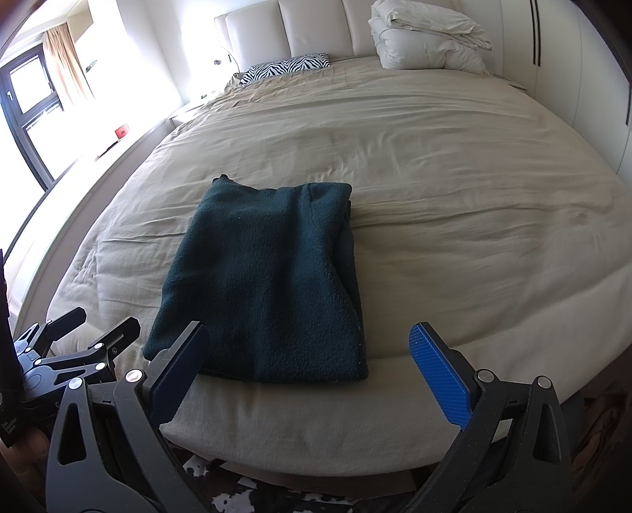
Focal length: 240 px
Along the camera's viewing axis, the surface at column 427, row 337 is 3.4 inches out.
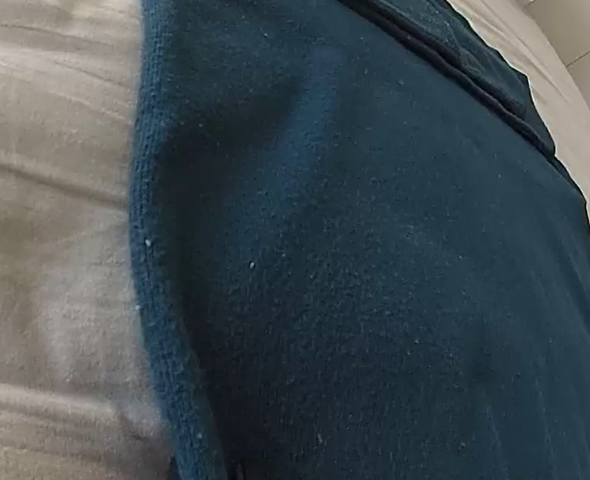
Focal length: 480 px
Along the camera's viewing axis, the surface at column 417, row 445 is 6.1 inches out.
